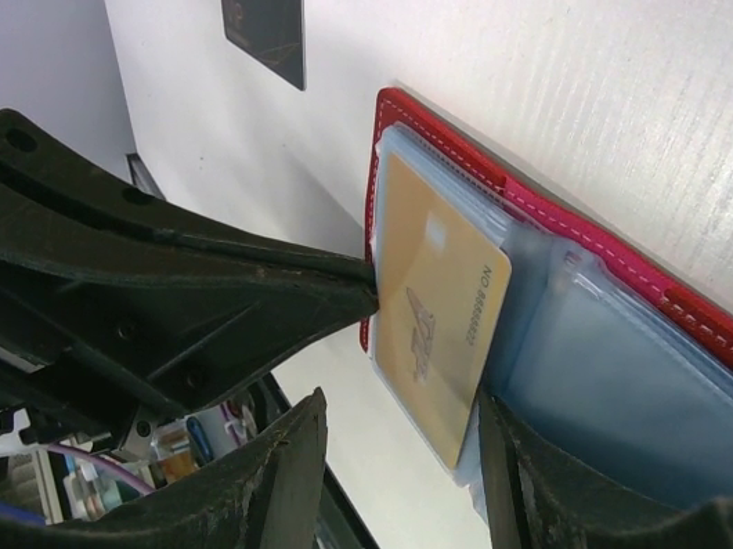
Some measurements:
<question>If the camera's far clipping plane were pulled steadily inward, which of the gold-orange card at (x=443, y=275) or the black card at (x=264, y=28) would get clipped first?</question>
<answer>the black card</answer>
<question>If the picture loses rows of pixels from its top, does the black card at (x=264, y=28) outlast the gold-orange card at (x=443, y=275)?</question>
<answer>no</answer>
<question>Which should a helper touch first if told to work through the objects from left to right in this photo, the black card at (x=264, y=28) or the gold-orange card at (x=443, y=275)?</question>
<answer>the black card</answer>
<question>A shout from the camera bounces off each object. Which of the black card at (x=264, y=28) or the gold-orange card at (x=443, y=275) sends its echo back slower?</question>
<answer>the black card</answer>
